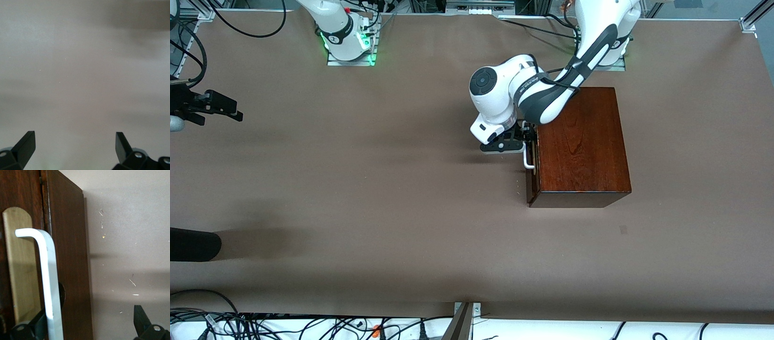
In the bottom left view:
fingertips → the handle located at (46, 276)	7.4 cm
